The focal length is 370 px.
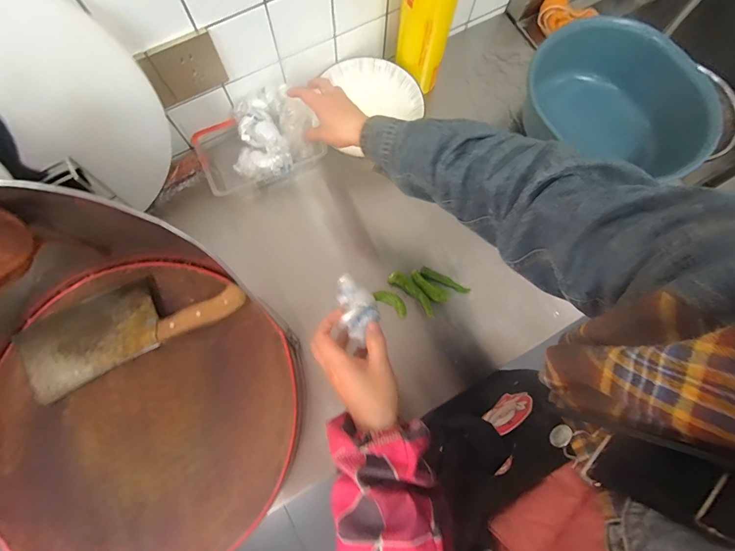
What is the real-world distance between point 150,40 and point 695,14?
1.33 m

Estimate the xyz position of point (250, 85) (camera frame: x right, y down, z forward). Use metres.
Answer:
(-0.198, -0.322, 0.632)

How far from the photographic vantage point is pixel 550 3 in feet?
2.54

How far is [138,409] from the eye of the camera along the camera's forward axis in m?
0.52

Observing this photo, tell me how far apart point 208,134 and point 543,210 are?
603mm

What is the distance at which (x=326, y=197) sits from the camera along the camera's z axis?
2.869ft

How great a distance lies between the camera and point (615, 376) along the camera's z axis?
0.20 m

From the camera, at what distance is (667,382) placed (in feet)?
0.56

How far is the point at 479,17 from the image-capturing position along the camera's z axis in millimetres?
785

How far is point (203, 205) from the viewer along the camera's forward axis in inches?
30.17

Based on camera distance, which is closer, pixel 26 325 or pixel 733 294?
pixel 733 294

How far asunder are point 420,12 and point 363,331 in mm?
520

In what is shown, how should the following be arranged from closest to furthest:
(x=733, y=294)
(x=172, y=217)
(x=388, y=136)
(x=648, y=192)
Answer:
1. (x=733, y=294)
2. (x=648, y=192)
3. (x=388, y=136)
4. (x=172, y=217)

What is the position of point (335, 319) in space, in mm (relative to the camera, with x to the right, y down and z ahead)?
(-33, 46, 394)

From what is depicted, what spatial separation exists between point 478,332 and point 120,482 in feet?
2.53

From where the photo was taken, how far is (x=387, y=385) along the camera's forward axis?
35.8 cm

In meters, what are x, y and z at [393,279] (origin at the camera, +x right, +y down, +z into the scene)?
(0.044, 0.007, 0.625)

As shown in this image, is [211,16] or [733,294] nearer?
[733,294]

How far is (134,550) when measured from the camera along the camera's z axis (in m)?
0.47

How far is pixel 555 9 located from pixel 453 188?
63.7cm

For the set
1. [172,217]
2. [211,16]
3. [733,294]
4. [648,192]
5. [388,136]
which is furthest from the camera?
[172,217]

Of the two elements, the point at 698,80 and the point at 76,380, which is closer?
the point at 76,380

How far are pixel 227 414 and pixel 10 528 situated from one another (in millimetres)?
299
